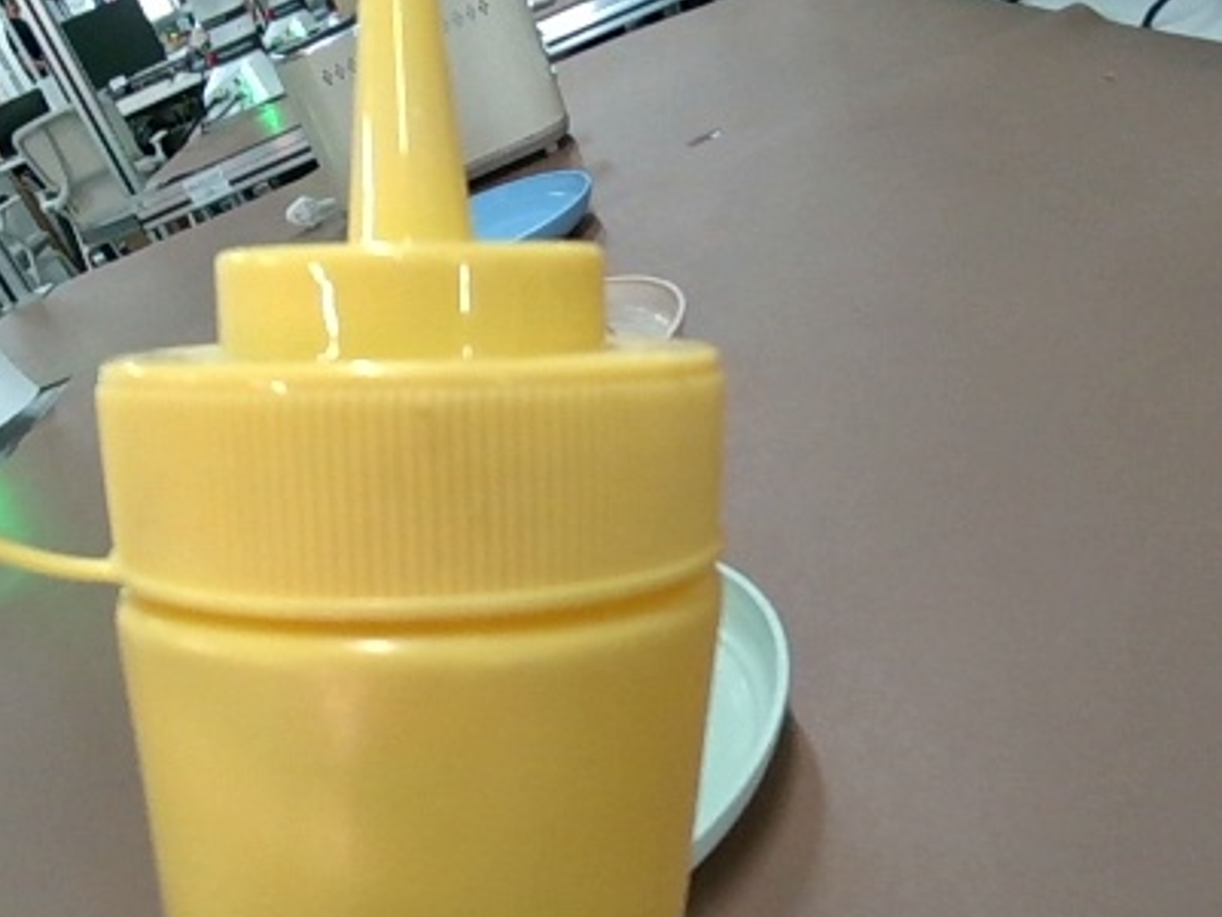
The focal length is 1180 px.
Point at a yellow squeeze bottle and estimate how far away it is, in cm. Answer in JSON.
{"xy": [415, 513], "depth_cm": 8.1}
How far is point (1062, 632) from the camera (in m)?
0.358
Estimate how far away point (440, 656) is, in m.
0.083
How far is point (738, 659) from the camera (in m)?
0.386
